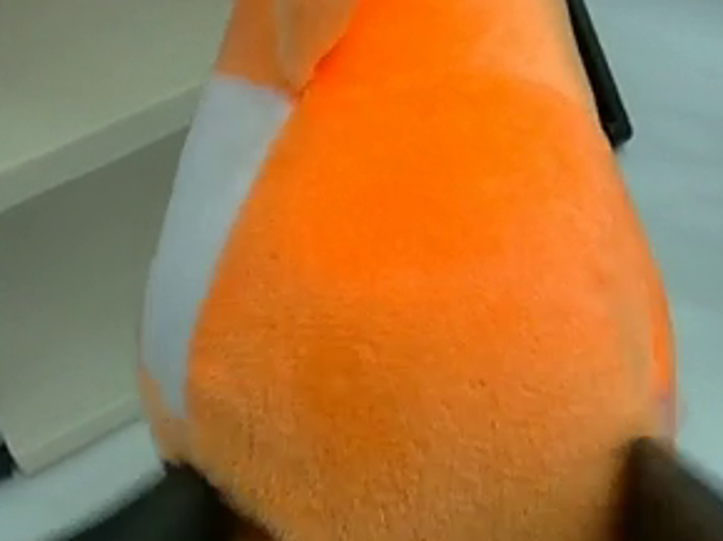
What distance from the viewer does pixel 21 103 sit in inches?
18.00

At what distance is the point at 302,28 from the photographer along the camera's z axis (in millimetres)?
134

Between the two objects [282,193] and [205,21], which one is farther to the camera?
[205,21]

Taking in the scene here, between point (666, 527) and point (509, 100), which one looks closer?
point (666, 527)

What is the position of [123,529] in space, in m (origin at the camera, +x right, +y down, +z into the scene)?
(-0.026, 0.028, 0.105)

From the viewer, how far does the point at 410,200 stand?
0.408ft

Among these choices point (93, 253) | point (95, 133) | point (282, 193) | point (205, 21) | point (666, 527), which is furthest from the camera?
point (93, 253)

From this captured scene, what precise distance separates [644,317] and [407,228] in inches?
1.43

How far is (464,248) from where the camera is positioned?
0.122 metres

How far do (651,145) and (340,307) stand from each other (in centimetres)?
67.5

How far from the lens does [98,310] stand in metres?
0.639

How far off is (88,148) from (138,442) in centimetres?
22.5

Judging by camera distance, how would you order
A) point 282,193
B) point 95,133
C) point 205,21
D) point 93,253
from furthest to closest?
point 93,253 > point 205,21 > point 95,133 > point 282,193

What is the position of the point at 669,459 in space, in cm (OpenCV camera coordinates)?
(4.0, 2.5, 12.4)

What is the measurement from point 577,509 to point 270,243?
52mm

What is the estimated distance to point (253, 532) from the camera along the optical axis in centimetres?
12.2

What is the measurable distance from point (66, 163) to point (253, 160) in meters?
0.338

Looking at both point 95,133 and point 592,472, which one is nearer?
point 592,472

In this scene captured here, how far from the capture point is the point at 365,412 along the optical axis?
0.388 ft

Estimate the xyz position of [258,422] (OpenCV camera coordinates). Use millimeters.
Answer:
(-13, 19, 120)

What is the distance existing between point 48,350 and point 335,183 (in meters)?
0.534

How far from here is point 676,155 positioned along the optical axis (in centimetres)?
74.1

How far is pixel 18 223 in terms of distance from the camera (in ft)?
2.249
